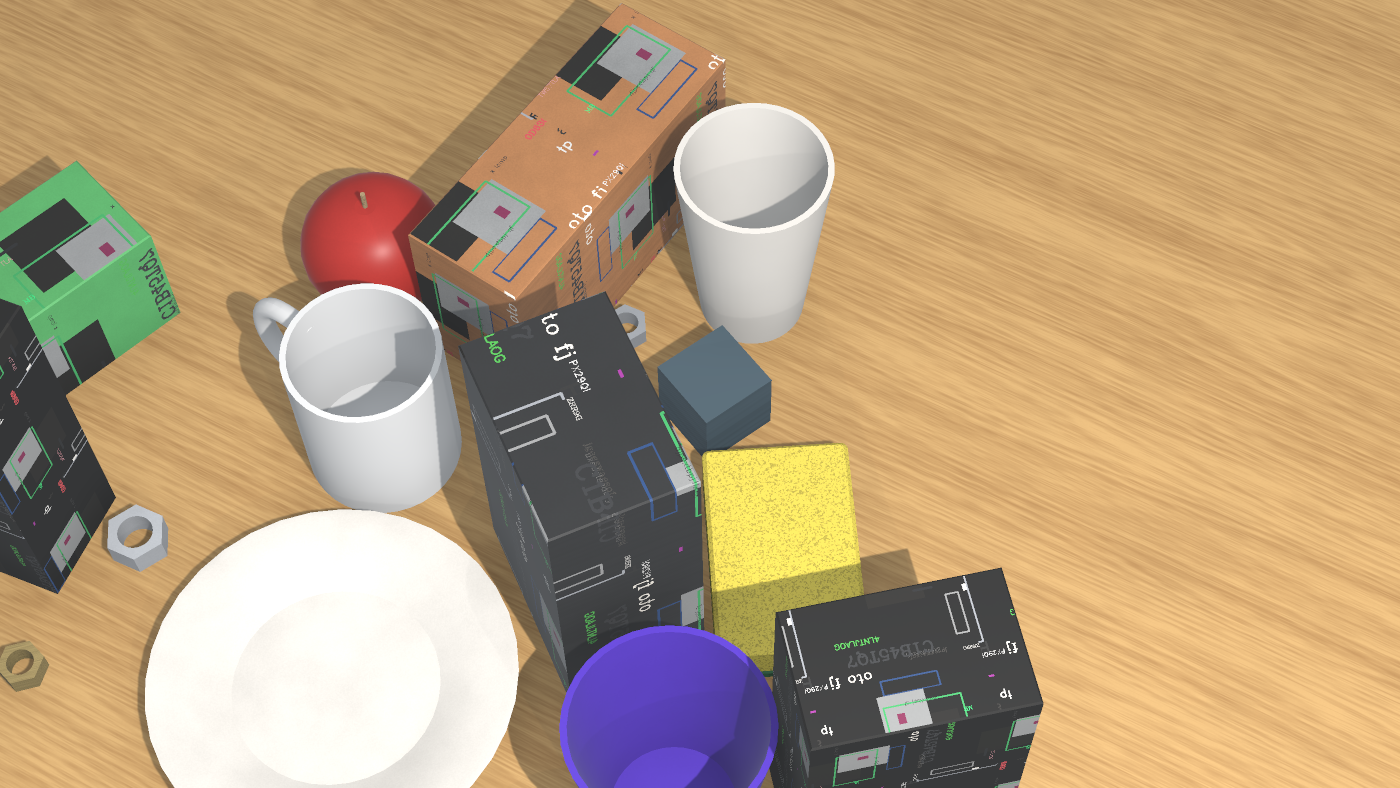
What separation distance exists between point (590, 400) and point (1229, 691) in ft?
1.114

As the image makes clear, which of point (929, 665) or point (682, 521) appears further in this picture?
point (682, 521)

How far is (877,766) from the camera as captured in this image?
90.1 centimetres

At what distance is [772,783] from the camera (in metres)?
1.043

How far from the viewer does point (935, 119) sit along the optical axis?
123.0cm

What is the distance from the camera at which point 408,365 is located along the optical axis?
1.130 m

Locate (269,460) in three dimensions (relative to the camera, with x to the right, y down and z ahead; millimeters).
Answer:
(-211, 33, 1130)

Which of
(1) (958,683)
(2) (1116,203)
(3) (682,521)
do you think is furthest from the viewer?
(2) (1116,203)

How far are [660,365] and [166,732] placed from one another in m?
0.286

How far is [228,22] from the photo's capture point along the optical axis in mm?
1269

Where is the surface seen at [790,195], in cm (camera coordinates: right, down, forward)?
(4.5, -9.8, 113.3)

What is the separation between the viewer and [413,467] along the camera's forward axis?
1086 mm

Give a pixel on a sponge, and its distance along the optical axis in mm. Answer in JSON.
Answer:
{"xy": [777, 538], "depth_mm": 1073}

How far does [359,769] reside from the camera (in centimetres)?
104.4

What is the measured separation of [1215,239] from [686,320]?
0.910ft

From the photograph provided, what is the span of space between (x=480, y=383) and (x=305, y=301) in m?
0.253

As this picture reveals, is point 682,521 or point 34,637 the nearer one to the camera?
point 682,521

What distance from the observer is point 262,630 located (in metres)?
1.079
